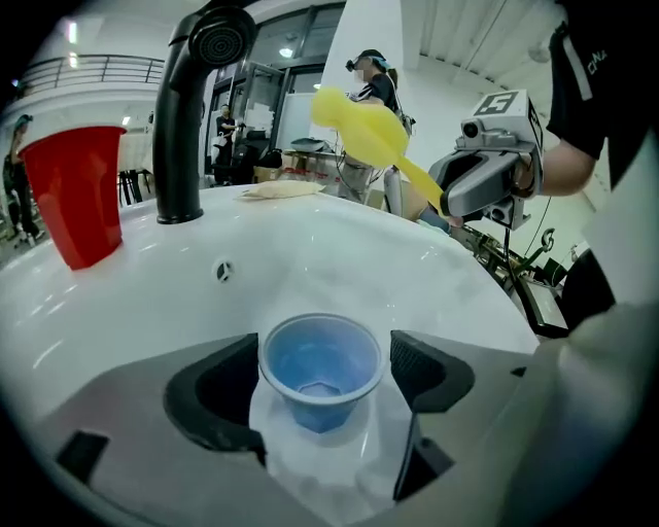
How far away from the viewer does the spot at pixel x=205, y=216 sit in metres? 0.131 meters
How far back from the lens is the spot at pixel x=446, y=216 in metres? 0.112 meters
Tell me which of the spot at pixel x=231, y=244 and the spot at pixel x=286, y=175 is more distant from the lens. The spot at pixel x=286, y=175
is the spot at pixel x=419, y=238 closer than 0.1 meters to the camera No
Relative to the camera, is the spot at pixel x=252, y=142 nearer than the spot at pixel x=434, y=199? No
